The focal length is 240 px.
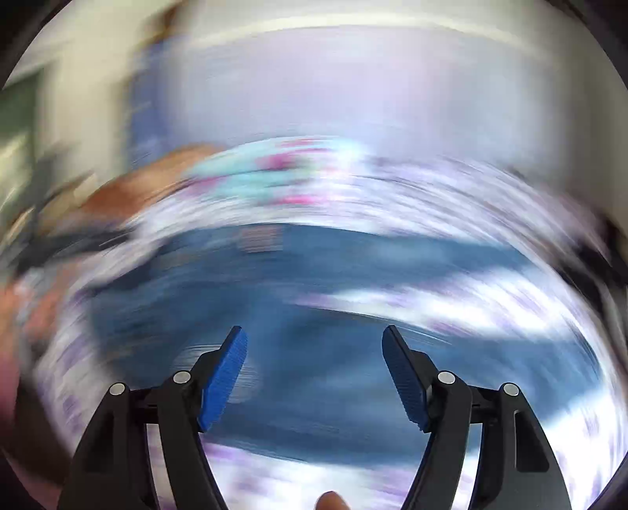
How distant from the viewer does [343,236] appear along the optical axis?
1.277 ft

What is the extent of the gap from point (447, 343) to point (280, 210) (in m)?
0.422

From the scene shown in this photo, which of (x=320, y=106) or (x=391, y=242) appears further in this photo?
(x=320, y=106)

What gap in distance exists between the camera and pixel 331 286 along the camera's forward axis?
308 millimetres

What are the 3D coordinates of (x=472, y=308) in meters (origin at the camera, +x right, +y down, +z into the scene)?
(0.214, 0.056, 0.273)

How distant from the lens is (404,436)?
15.8cm

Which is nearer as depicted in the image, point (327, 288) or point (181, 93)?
point (327, 288)

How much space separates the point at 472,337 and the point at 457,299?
0.230ft

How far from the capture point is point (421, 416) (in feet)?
0.209

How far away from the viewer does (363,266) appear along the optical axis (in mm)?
343

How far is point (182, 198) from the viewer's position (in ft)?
2.026

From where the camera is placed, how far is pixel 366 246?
373 millimetres

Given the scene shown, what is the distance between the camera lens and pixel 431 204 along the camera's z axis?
0.520 m

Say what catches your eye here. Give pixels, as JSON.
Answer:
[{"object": "pants", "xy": [288, 353]}]

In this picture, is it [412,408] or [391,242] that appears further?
[391,242]

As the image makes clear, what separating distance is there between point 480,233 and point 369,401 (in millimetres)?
412

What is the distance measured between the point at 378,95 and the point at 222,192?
0.625 m

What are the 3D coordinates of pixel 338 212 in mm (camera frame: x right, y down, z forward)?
(51, -118, 509)
